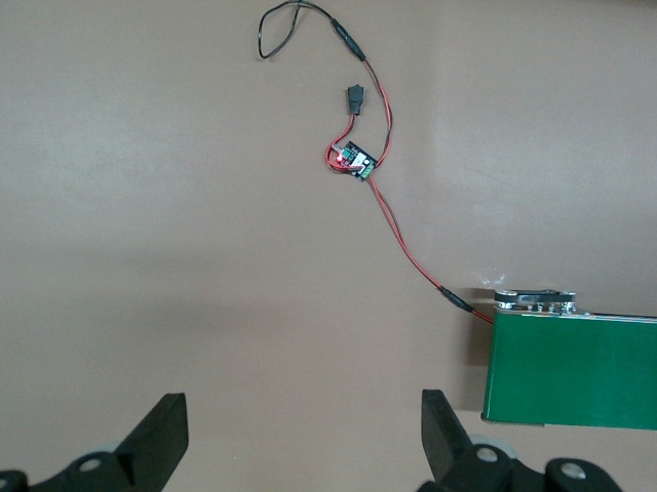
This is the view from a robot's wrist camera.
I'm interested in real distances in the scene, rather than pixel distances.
Could you work out the distance between pixel x=26, y=167 and pixel x=181, y=115?
23.2 centimeters
How far off is pixel x=26, y=167 from whoever took this picture?
55.4 centimeters
Where along the depth axis is pixel x=627, y=328, counting from the camera?
51.9 centimeters
